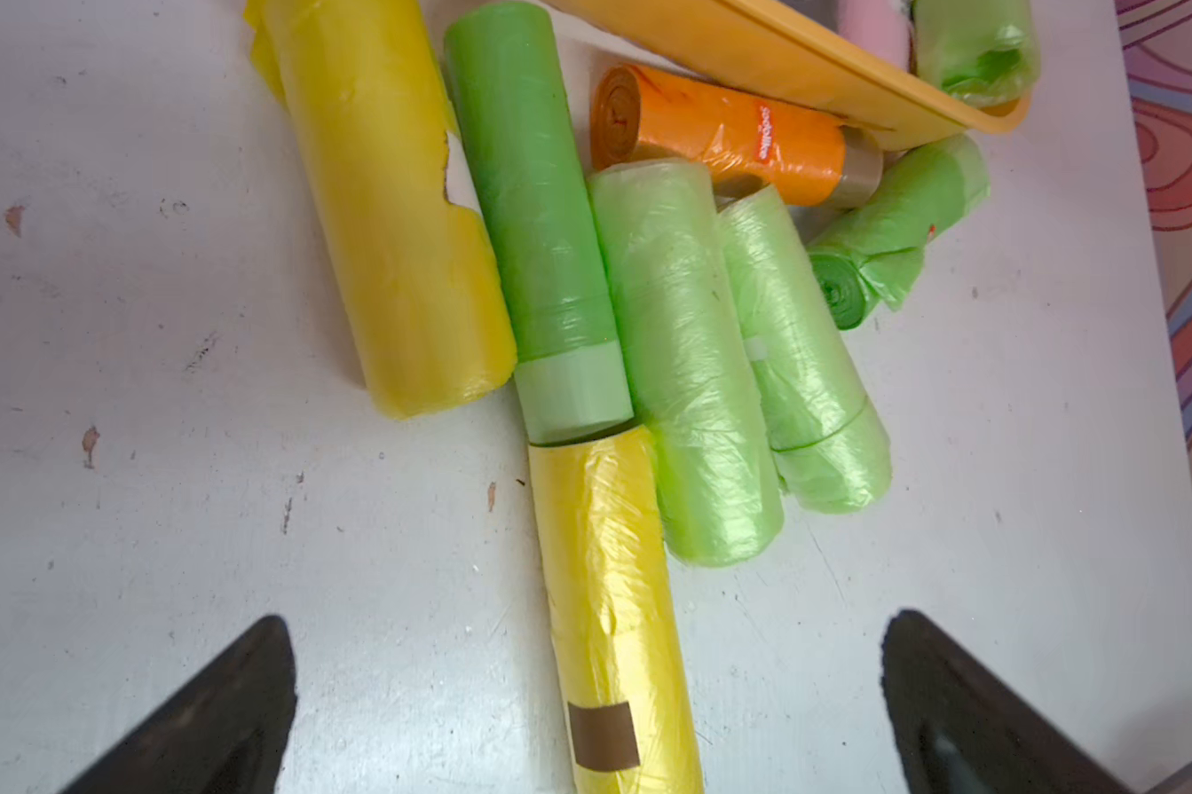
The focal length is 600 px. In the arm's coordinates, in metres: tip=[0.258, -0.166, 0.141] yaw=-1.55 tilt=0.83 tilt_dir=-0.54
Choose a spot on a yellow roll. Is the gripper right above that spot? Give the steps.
Yellow roll: pixel (612, 621)
Spot straight below the gripper: (392, 544)
Gap right in the image ≈ 0.064 m
Gap up in the image ≈ -0.022 m
Image right, in the arm's axes = (cos(yaw), sin(yaw)) = (cos(-1.55), sin(-1.55)) = (0.021, -1.000)
Image up, in the arm's axes = (-sin(yaw), cos(yaw)) = (1.000, 0.021)
Move = gap right · image right + gap up · image up = 0.064 · (0.021, -1.000) + (-0.022) · (1.000, 0.021) = (-0.021, -0.064) m
Goal = tip + move = (0.258, -0.166) + (-0.021, -0.064) = (0.237, -0.230) m
Length of the move = √((-0.021)² + (-0.064)²) = 0.067 m
Lined up (within 0.02 m)? 0.067 ≥ 0.02, so no
